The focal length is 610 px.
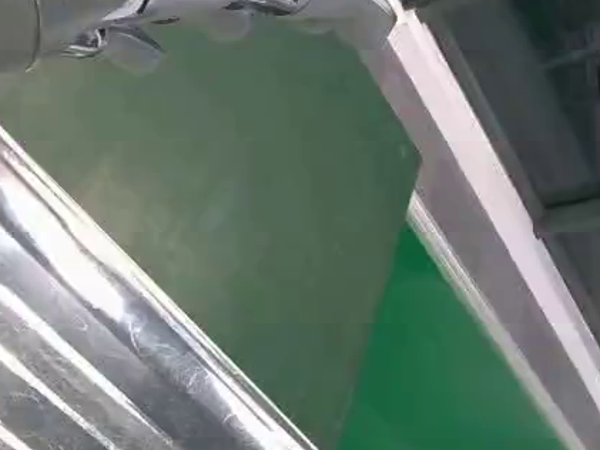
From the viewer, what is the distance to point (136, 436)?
293mm

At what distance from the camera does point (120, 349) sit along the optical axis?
287 millimetres

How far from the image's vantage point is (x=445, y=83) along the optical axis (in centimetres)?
266.4

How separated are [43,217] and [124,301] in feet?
0.19

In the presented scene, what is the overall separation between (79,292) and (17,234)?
3.9 centimetres

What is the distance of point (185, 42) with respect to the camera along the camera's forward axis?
19.51 inches

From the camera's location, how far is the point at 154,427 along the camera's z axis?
0.30m

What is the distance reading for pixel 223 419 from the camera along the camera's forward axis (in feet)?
1.07

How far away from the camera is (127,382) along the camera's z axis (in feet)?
0.95

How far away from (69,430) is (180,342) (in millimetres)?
67

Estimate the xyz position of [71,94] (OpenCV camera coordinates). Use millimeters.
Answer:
(-155, -88, 395)

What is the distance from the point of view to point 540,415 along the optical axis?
108.5 cm

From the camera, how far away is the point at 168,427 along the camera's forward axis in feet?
1.00

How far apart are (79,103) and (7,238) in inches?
6.80

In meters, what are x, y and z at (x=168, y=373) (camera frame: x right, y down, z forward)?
(-0.066, 0.074, 0.304)

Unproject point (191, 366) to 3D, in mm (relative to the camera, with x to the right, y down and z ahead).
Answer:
(-56, 73, 313)
